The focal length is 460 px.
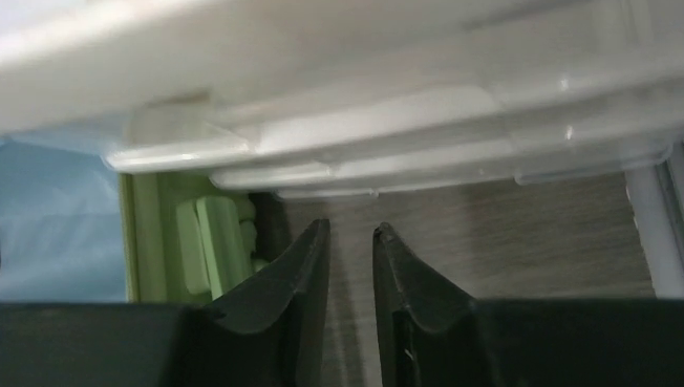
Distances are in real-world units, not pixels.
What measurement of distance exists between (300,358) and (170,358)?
0.05 metres

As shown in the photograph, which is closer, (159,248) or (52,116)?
(52,116)

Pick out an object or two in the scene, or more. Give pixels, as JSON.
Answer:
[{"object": "drawer fronts", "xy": [390, 77]}]

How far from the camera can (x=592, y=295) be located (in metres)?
0.23

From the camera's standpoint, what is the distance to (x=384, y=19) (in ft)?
0.26

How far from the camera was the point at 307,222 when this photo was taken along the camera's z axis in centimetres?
30.0

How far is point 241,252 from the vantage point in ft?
0.78

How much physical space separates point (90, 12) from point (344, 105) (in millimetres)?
75

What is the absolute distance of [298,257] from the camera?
110 mm

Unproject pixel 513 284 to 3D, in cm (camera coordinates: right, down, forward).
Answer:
(9.4, 5.0, 24.7)

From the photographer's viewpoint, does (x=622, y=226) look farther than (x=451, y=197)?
No

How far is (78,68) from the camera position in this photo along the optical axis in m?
0.09

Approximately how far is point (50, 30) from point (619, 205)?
0.813ft

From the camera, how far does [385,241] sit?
121 mm

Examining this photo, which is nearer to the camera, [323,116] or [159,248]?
[323,116]

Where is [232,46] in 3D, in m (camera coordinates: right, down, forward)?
(-0.021, -0.029, 0.088)

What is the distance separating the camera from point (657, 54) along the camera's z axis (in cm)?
10.9

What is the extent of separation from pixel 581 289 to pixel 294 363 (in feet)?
0.68
